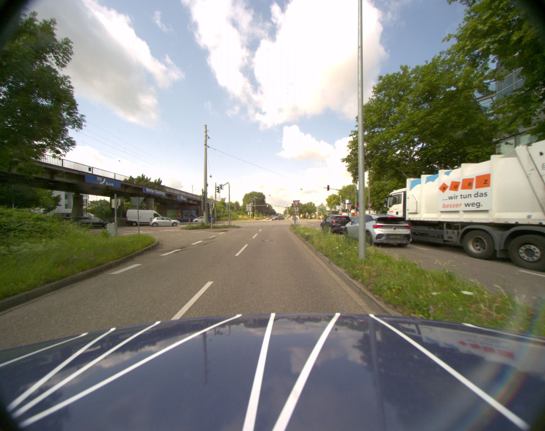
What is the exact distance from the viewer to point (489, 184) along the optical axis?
6220 mm

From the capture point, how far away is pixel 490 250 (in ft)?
24.5

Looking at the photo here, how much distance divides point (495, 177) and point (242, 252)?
943 cm

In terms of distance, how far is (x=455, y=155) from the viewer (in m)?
18.7

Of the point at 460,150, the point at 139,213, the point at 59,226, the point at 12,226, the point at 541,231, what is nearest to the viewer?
the point at 541,231

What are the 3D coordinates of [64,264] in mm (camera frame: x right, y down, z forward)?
(-6029, 1347, 5508)

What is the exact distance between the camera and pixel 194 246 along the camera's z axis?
11.2m

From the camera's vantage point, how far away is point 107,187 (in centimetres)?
2619

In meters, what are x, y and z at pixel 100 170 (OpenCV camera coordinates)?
(-21.72, -5.90, 24.00)

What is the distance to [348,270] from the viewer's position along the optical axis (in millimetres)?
4908

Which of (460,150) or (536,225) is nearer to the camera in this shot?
(536,225)

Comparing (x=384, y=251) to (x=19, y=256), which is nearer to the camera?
(x=384, y=251)

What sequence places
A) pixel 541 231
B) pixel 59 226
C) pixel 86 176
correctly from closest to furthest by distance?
pixel 541 231
pixel 59 226
pixel 86 176

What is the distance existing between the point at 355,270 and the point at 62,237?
47.0 feet

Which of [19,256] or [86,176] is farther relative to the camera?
[86,176]

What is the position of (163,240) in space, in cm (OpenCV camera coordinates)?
(-797, 168, 1387)

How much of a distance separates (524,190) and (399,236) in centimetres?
323

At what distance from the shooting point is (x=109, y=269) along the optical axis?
6.29 m

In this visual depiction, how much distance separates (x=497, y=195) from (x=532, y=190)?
2.73 ft

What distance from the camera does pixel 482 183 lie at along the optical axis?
21.2 feet

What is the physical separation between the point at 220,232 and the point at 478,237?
17.5 metres

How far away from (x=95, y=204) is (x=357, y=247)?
60.4 metres

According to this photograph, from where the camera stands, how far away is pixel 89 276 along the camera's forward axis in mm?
5427
